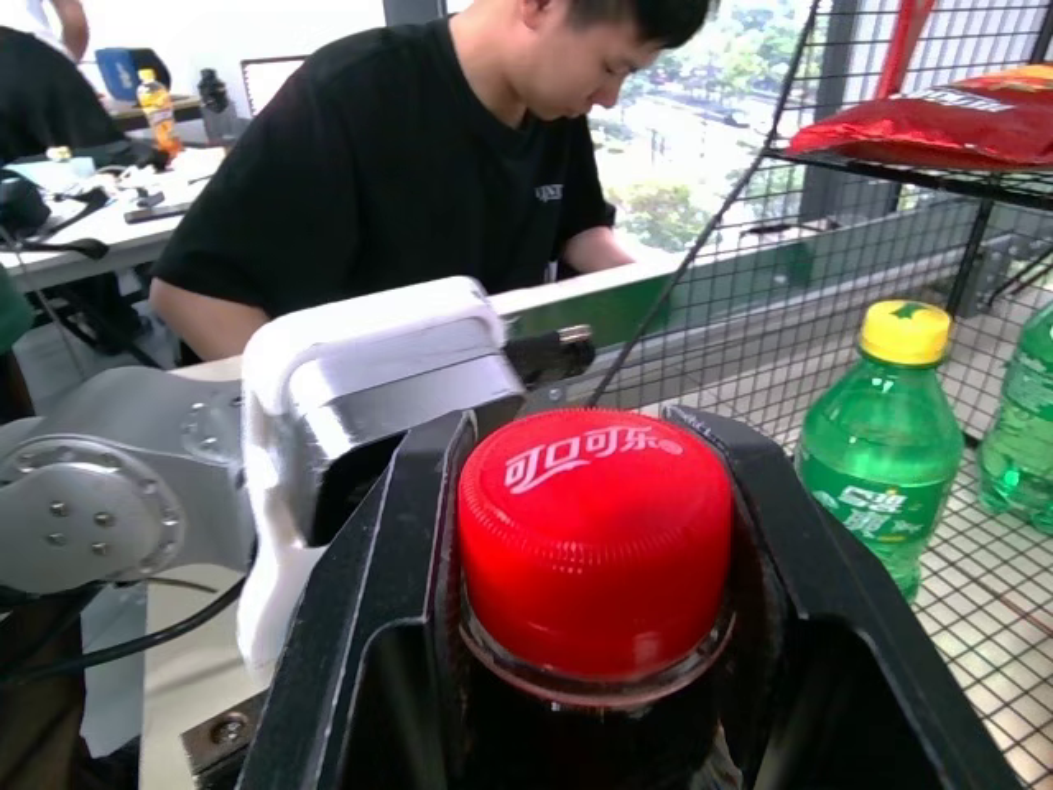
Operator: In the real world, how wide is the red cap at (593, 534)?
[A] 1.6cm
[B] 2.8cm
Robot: [B]
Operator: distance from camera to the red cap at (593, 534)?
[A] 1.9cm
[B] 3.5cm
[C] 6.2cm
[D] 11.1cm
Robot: [C]
